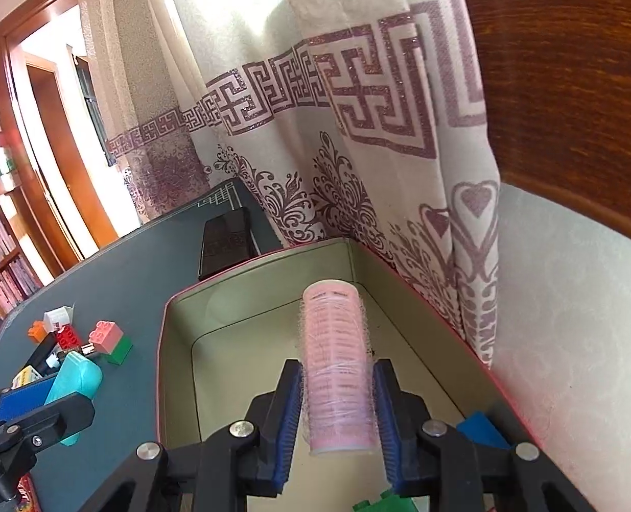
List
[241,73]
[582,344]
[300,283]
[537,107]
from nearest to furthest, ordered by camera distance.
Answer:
[537,107] < [582,344] < [241,73] < [300,283]

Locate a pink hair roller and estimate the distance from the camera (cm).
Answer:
[337, 370], 10.5 cm

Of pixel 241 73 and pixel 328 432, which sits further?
pixel 241 73

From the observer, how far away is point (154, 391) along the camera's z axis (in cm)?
25.3

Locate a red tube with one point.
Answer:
(31, 508)

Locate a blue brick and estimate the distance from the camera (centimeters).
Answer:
(483, 431), 13.5 centimeters

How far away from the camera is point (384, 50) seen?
8.4cm

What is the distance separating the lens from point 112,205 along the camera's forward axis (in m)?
2.451

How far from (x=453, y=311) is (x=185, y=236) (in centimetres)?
47.0

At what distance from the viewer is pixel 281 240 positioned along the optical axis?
41.1cm

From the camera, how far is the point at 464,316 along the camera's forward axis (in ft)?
0.457

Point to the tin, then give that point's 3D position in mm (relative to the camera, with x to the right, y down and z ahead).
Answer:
(179, 375), at (-108, 91, 218)

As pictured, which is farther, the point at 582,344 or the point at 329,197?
the point at 329,197

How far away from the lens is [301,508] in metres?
0.146

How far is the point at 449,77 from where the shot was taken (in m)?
0.076

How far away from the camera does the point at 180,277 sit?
1.330 feet

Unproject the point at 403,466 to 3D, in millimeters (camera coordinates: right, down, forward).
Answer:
(21, 52, 63)

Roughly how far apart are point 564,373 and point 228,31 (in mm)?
284

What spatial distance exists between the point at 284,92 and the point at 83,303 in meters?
0.480

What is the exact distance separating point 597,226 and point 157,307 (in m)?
0.423

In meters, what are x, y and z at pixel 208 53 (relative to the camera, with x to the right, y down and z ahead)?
(-0.079, -0.148, 0.183)
